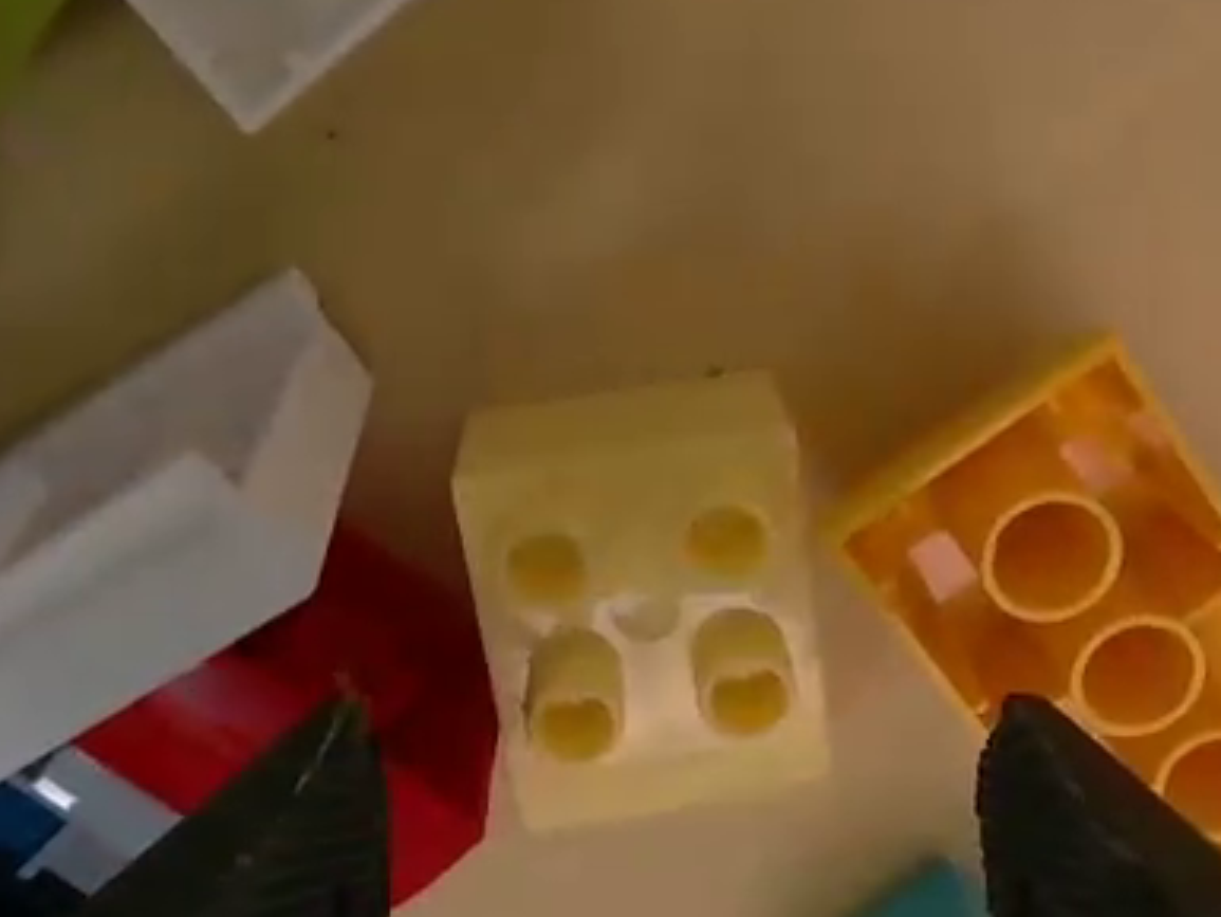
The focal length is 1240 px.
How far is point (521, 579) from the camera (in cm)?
11.6
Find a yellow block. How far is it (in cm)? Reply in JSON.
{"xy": [629, 521], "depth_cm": 11.5}
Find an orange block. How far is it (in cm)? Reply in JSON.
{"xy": [1054, 547], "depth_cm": 11.9}
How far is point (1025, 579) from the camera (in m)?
0.12
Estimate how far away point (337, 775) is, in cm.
8.2
